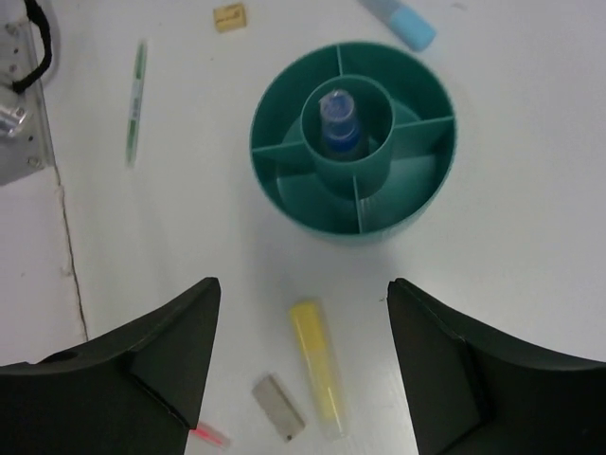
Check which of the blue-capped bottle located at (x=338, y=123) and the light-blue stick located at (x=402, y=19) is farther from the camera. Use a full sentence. As for the blue-capped bottle located at (x=338, y=123) and the light-blue stick located at (x=402, y=19), the farther away is the light-blue stick.
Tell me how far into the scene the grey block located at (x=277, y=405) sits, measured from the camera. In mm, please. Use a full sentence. Relative to the camera, the grey block located at (x=277, y=405) sits at a depth of 328 mm.
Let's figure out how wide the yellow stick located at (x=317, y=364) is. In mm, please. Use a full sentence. A grasp on the yellow stick located at (x=317, y=364) requires a jaw opening of about 25 mm.
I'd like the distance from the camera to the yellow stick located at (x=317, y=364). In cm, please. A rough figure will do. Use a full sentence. The z-distance from the camera to the yellow stick located at (x=317, y=364) is 33 cm.
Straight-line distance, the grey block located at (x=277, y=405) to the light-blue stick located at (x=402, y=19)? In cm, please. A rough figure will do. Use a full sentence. The direct distance between the grey block located at (x=277, y=405) and the light-blue stick located at (x=402, y=19) works out to 38 cm.
